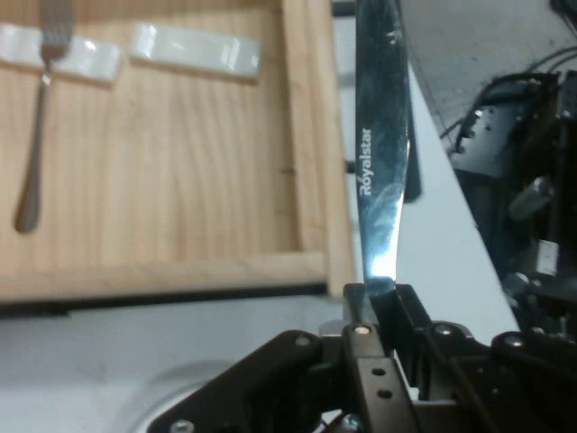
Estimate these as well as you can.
Q1. What distance is the spot at pixel (558, 236) from the camera at? Reply in plain English.
A1. The distance from the camera to the spot at pixel (558, 236) is 68.0 centimeters.

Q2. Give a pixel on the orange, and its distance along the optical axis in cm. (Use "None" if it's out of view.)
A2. None

Q3. Locate the knife and estimate the distance from the camera (cm). (Use "None" if it's out of view.)
A3. (379, 162), 17.8 centimeters

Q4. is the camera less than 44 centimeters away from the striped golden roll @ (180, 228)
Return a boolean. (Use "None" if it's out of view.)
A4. None

Q5. In this picture, how far from the camera is the spot at pixel (166, 283)? Reply in plain English.
A5. Along the camera's viewing axis, the spot at pixel (166, 283) is 33.3 centimeters out.

